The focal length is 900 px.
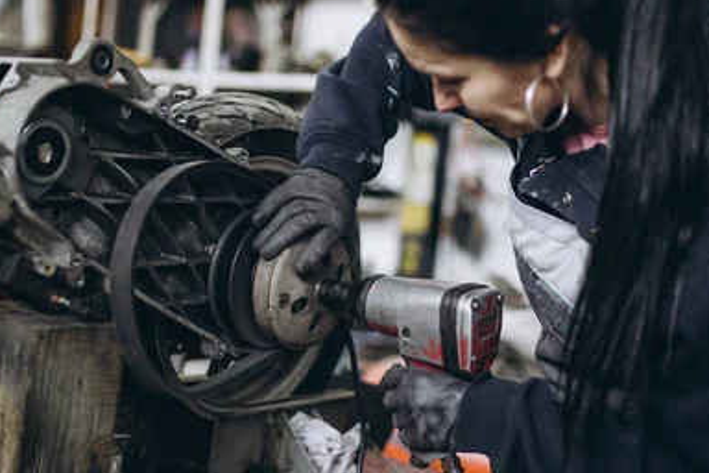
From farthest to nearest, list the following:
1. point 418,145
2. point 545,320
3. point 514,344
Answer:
point 418,145 → point 514,344 → point 545,320

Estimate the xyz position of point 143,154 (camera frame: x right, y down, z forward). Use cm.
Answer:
(-26, -10, 112)

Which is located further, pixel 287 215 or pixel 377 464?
pixel 377 464

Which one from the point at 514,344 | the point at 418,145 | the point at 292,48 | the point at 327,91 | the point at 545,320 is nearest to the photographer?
the point at 545,320

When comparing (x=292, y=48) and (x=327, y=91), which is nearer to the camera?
(x=327, y=91)

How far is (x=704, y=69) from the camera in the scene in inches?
33.6

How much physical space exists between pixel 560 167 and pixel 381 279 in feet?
0.93

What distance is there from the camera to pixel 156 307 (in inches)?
41.3

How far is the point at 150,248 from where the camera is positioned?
109 centimetres

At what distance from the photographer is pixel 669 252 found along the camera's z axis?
0.84 meters

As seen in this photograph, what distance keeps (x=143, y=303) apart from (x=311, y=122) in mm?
379

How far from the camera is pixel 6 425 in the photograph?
95 centimetres

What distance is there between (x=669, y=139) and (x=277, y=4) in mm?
3673

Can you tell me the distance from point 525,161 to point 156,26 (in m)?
3.95

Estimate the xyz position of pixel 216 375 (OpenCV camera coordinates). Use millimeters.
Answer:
(-184, 187, 1204)

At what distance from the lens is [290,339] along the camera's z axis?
46.9 inches

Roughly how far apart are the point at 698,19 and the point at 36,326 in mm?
738

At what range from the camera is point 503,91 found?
91cm

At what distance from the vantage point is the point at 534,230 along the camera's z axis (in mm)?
1068

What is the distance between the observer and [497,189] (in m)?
3.65

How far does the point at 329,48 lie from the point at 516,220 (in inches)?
122

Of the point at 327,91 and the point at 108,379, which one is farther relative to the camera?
the point at 327,91

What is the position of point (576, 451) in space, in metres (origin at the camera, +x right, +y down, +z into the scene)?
(0.23, 0.22, 0.92)
